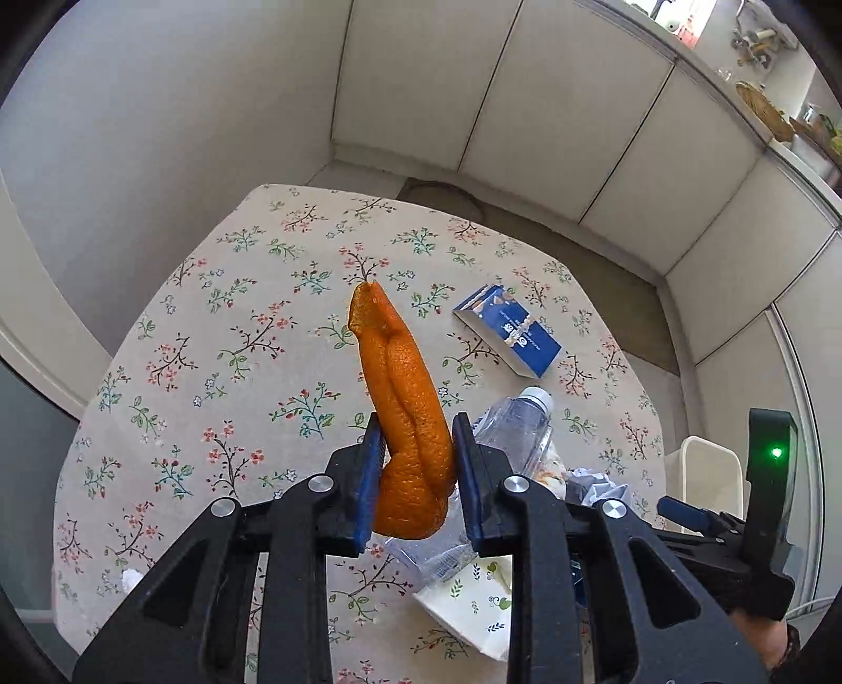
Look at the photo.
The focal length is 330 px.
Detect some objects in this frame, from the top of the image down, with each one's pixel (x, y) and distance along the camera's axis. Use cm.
- blue and white box: [493, 312]; 31.1 cm
- clear plastic bottle: [520, 426]; 23.3 cm
- crumpled plastic wrapper: [587, 487]; 22.0 cm
- white patterned napkin: [475, 604]; 16.5 cm

